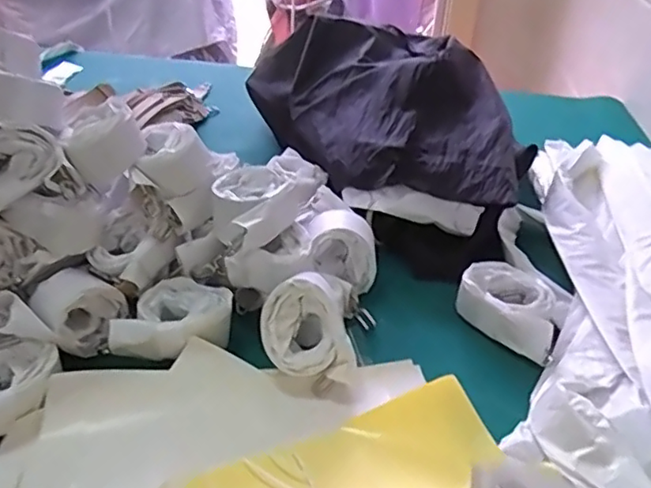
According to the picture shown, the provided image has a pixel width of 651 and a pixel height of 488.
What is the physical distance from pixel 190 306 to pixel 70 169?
17.7 cm

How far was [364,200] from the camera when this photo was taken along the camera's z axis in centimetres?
75.4

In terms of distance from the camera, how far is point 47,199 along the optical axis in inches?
22.10

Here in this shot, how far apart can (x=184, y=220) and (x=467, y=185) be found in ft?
1.148

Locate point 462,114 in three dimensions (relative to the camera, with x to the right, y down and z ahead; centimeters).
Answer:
(19.5, -18.4, 83.7)

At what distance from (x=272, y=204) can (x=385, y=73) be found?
390 mm

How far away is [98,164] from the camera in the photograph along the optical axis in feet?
1.875

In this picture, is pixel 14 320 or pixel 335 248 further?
pixel 335 248

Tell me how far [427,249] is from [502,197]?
0.119 meters

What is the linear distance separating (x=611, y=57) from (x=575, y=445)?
4.092ft

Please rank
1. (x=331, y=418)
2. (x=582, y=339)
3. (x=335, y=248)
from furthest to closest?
(x=335, y=248) > (x=582, y=339) > (x=331, y=418)

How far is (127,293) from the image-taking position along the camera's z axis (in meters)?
0.602

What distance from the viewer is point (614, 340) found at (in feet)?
1.971

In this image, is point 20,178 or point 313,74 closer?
point 20,178

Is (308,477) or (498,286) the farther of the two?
(498,286)

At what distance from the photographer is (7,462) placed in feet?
1.653

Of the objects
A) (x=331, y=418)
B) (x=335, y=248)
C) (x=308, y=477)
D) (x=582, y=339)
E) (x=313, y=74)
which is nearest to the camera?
(x=308, y=477)

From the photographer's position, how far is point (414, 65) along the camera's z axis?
2.821ft

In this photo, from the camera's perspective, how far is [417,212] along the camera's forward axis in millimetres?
747

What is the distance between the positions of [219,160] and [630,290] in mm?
472

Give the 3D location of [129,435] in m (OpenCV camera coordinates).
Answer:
(-0.167, 0.162, 0.511)

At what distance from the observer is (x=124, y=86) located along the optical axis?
4.215 feet

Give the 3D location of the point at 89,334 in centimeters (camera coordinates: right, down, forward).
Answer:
(-23.5, 9.0, 59.2)
